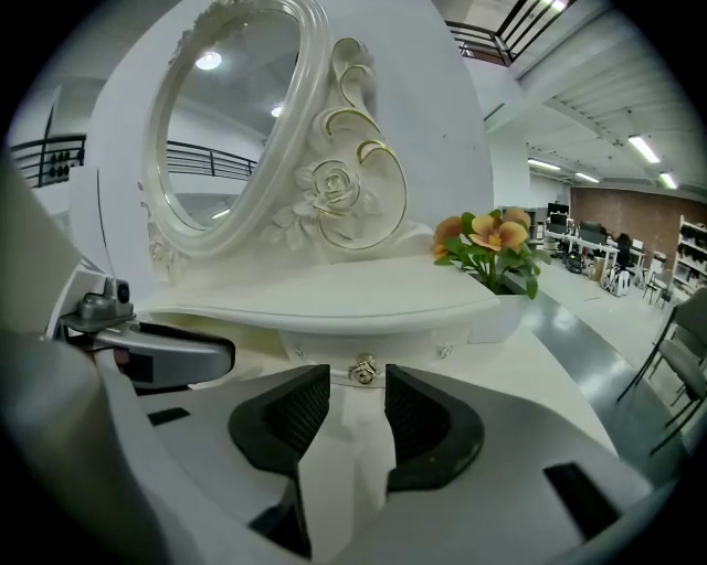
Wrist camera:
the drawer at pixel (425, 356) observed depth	0.121 meters
